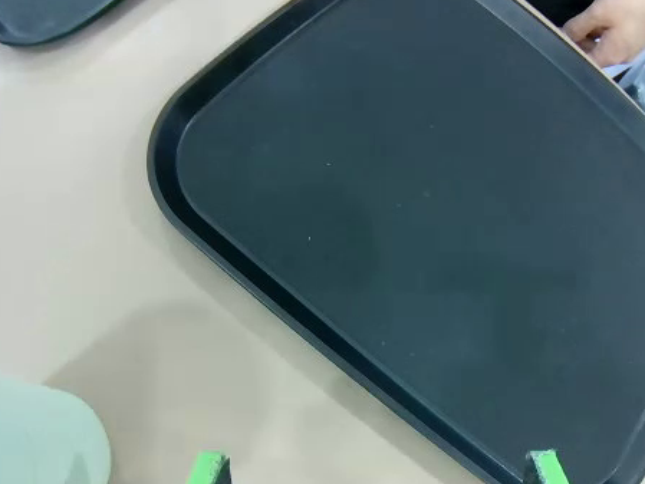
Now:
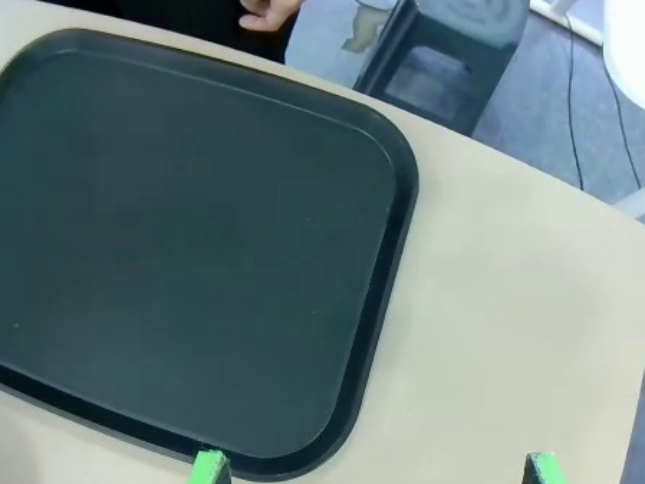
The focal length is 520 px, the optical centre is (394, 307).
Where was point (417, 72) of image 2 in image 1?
hidden
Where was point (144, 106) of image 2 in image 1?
[520, 77]
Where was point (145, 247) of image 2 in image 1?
[496, 221]
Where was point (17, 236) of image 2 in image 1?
[342, 134]
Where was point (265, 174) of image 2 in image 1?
[621, 205]
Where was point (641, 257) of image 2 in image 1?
out of view
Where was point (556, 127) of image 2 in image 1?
out of view
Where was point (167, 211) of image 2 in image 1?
[527, 195]
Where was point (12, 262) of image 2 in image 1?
[326, 159]
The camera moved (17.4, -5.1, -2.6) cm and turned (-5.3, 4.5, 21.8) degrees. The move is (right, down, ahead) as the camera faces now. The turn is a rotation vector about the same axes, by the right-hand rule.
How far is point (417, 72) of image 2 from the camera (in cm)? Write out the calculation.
Match in image 1: hidden, so can't triangulate
Depth by eye ≈ 123.9 cm
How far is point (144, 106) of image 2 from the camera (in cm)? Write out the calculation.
Match in image 1: (520, 77)
Lens distortion: too large to triangulate
Depth by eye ≈ 32.8 cm
